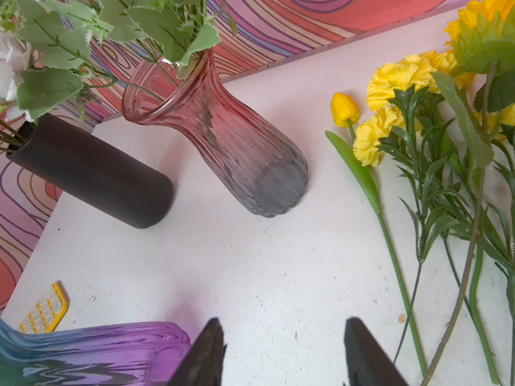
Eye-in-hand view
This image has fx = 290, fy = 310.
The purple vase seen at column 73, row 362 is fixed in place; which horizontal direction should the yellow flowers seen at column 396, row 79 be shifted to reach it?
left
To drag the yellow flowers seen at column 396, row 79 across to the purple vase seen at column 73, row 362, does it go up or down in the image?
down
